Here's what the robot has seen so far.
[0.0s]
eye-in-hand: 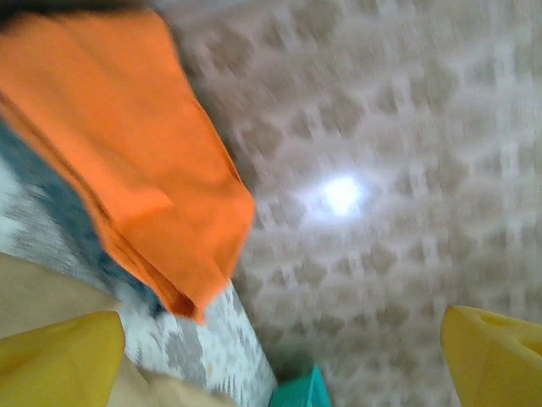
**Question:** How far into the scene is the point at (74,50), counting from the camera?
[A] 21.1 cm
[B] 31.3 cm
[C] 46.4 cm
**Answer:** B

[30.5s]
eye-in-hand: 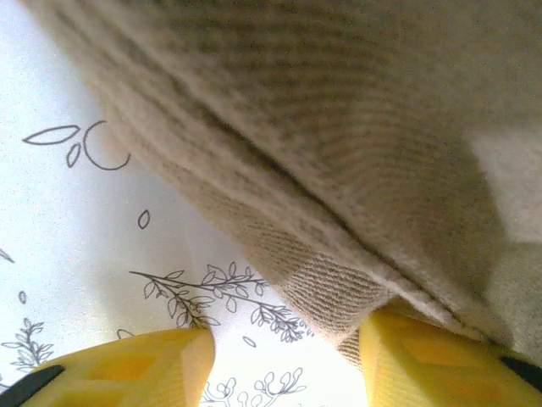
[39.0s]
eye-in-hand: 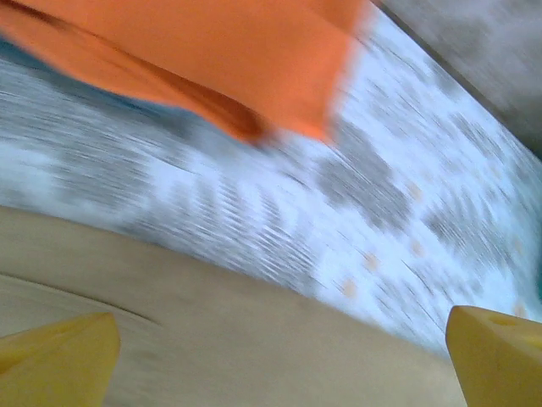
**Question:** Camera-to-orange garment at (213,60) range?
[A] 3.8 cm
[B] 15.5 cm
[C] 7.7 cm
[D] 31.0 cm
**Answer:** B

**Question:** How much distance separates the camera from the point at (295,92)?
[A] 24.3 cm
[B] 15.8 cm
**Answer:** B

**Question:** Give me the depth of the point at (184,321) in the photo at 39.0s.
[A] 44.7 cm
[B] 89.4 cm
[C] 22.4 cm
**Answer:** C

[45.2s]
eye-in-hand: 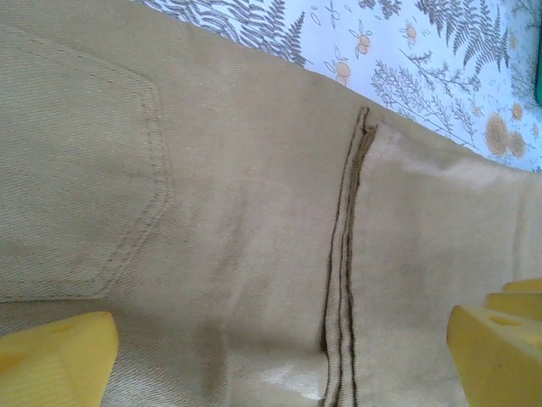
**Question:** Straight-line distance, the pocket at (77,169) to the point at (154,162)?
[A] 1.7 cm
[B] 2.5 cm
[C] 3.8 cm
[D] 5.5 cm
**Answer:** C

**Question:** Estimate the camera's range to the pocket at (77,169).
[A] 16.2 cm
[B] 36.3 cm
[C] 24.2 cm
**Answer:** A

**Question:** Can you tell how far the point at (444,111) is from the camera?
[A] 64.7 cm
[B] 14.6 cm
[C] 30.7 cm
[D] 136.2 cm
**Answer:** C

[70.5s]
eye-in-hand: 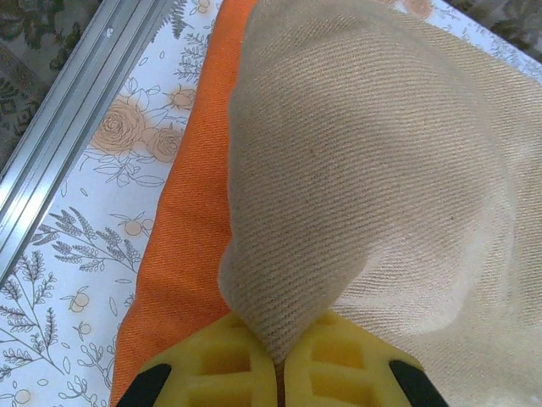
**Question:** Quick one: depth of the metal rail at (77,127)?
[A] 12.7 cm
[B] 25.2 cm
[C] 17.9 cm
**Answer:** B

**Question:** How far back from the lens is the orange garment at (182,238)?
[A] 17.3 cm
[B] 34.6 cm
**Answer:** A

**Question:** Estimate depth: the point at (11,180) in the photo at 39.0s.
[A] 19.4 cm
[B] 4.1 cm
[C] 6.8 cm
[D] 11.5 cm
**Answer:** A

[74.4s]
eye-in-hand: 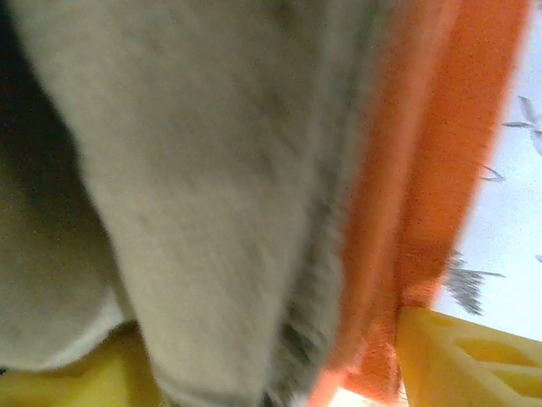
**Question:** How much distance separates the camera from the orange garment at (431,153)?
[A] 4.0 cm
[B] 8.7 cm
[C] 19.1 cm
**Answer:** B

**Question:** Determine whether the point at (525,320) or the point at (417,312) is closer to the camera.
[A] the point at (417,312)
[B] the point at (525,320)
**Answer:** A

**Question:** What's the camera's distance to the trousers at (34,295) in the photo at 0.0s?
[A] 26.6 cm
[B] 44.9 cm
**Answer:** A

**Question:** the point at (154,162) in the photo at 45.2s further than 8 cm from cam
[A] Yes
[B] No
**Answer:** A

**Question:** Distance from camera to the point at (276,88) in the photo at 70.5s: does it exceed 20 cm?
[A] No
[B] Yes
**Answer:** A

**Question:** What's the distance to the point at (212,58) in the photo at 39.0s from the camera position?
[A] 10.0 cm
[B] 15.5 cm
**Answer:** B

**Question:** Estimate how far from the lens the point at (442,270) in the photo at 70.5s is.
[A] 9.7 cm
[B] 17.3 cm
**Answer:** A

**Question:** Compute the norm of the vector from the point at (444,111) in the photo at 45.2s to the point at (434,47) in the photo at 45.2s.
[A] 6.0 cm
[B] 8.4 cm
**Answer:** A

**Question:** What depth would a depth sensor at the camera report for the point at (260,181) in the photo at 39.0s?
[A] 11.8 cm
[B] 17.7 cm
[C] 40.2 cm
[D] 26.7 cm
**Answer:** D

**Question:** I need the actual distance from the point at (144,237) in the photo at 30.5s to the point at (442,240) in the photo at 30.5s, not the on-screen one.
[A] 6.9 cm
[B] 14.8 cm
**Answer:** A

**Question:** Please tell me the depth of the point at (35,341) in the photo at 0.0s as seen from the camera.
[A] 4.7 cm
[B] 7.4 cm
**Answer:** B

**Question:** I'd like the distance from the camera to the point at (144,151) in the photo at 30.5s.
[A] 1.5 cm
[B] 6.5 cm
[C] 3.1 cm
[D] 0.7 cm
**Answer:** B

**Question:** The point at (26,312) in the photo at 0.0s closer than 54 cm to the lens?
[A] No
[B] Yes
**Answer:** B

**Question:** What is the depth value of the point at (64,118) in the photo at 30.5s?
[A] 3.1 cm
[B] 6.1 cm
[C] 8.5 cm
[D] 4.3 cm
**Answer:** B

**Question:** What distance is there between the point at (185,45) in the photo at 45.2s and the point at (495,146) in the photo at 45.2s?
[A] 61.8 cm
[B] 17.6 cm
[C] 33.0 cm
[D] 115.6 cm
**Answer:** C

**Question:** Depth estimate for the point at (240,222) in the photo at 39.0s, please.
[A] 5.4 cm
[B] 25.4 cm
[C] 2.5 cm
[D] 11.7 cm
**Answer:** B

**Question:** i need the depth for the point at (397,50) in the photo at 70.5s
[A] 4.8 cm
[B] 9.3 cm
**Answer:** B

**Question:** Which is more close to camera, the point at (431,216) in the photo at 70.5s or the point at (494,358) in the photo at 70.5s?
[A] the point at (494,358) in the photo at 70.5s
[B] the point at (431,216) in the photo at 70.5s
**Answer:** B

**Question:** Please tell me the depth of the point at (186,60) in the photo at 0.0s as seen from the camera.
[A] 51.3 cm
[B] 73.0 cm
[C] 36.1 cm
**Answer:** A

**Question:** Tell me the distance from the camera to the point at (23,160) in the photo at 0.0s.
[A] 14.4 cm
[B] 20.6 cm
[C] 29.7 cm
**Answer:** C

